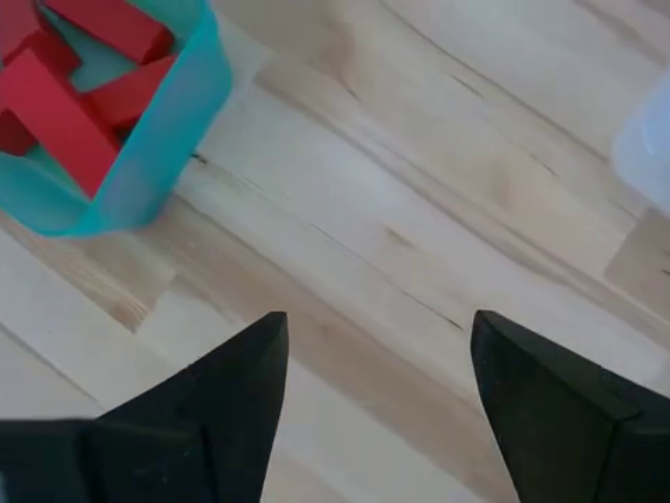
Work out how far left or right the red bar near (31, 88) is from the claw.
168mm to the left.
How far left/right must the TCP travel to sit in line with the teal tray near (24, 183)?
185mm to the left.
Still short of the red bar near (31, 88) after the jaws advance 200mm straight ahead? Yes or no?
No.
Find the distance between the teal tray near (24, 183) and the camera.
244mm.
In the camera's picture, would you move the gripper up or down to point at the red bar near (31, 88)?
Up.
